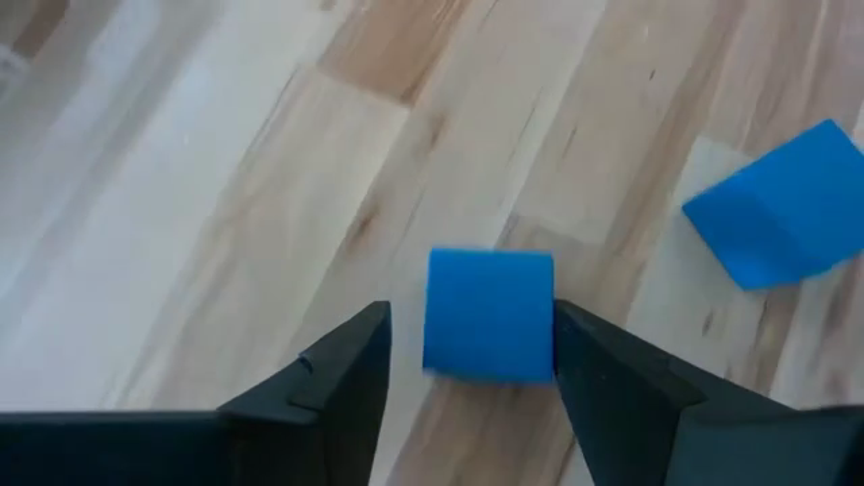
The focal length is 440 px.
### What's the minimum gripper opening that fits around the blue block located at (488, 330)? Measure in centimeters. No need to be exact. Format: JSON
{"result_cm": 3}

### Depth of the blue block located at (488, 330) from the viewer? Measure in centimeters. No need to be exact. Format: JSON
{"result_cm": 10}

